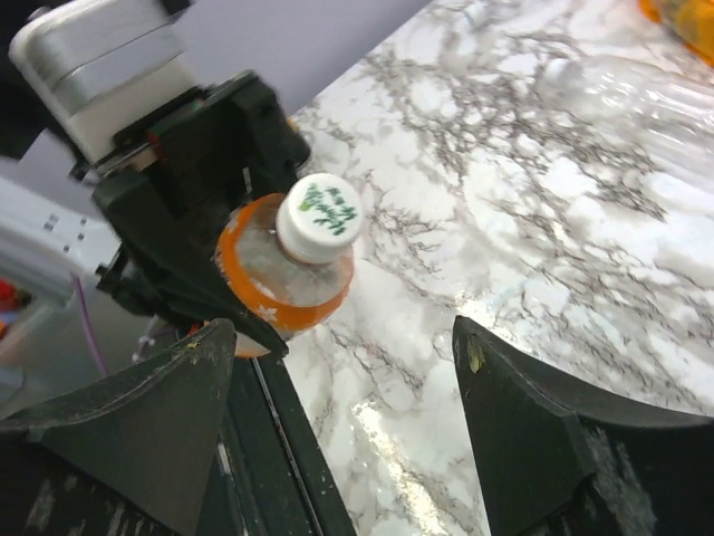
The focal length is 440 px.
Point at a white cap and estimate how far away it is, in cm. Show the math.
Position in the image: (320, 214)
Opposite edges: (294, 257), (345, 181)
Apparent size = sqrt((345 - 294)**2 + (257 - 181)**2) = 92 px
Real size ~ 3.6 cm
Depth = focal length * real size / apparent size = 440 * 3.6 / 92 = 17.2 cm
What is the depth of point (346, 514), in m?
0.38
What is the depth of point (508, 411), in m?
0.09
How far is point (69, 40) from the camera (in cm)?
13.3
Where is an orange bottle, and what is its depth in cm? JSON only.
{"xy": [690, 17], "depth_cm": 42.8}
